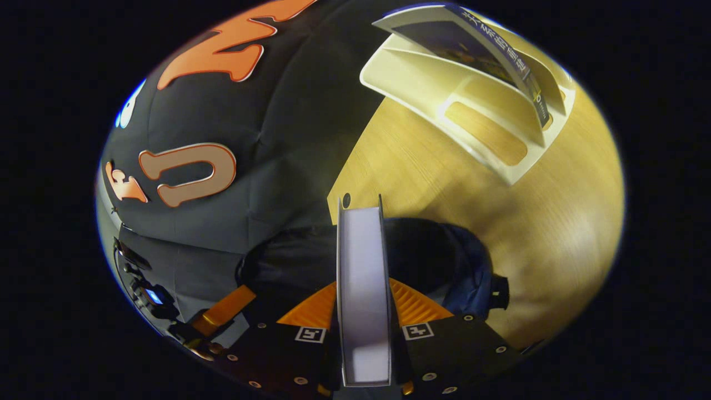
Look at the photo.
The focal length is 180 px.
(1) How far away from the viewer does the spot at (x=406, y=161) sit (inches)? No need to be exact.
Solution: roughly 15 in
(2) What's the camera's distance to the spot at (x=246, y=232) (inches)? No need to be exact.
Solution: roughly 25 in
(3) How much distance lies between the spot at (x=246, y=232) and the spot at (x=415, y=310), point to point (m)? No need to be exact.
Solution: roughly 0.75 m
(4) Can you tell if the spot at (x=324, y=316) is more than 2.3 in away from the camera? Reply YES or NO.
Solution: YES
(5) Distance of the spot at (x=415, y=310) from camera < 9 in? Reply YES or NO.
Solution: YES
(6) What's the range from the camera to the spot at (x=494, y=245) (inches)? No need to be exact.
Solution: roughly 8 in
